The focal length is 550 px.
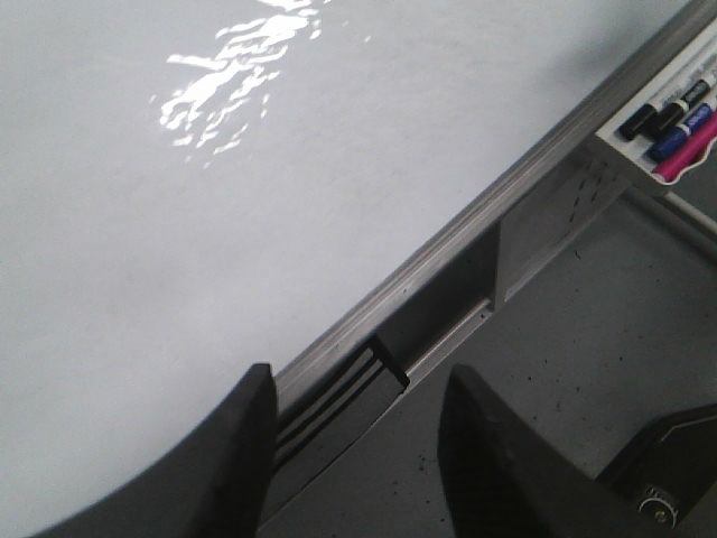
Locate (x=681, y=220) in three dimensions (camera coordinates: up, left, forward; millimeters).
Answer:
(53, -654, 1132)

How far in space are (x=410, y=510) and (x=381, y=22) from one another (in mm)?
961

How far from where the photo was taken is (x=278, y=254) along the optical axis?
0.273 meters

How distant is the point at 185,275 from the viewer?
0.257 metres

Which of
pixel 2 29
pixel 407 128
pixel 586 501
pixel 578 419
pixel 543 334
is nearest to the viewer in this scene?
pixel 586 501

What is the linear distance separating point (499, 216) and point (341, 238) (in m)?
0.097

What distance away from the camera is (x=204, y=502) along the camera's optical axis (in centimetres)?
6.5

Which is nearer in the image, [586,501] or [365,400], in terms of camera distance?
[586,501]

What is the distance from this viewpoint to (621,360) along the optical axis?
1.048 meters

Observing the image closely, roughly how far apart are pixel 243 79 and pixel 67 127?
74 millimetres

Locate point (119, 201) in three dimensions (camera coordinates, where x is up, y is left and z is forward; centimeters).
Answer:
(1.9, 10.3, 23.8)

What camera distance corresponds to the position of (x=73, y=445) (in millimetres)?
258

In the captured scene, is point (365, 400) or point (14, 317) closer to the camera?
point (14, 317)

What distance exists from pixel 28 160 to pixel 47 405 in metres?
0.109

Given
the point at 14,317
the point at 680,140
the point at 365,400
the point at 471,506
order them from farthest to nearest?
1. the point at 365,400
2. the point at 680,140
3. the point at 14,317
4. the point at 471,506

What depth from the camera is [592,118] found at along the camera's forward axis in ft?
1.058

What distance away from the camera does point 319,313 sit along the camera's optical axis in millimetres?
291

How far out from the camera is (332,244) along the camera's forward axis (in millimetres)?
283

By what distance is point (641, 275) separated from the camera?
110.2 cm

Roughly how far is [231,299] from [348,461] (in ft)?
2.933

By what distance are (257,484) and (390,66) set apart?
0.221 meters

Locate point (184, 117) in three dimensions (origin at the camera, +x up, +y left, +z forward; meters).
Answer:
(0.056, 0.076, 0.240)

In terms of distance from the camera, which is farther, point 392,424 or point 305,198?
point 392,424
